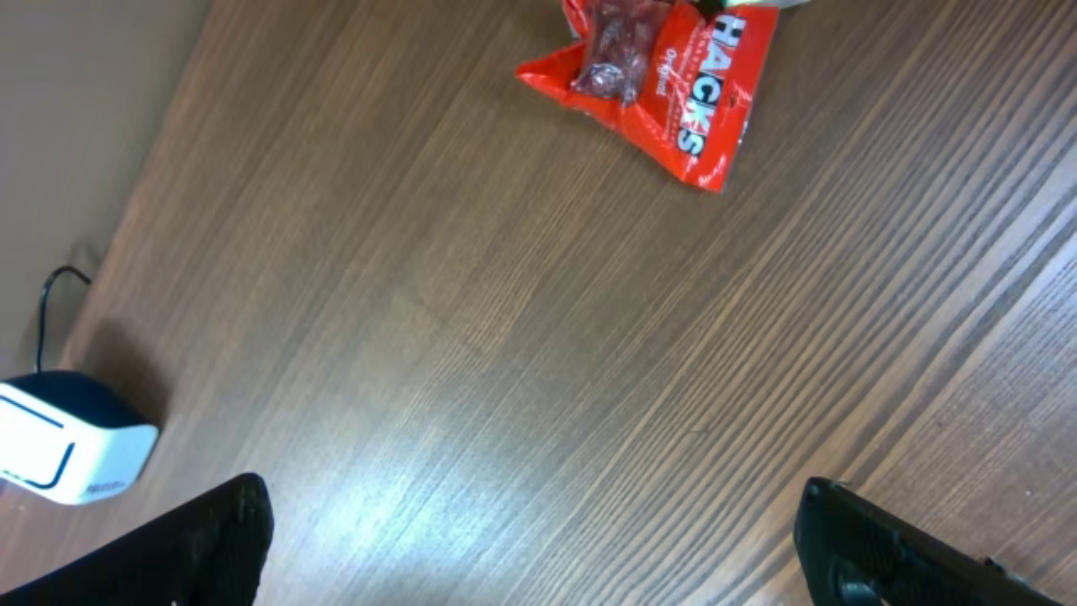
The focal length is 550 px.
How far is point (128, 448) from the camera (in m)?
0.506
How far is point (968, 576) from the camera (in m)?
0.061
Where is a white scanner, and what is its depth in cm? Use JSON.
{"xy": [76, 440], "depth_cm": 47.4}
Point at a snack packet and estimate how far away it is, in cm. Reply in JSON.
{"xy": [660, 69], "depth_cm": 35.0}
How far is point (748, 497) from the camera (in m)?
0.389
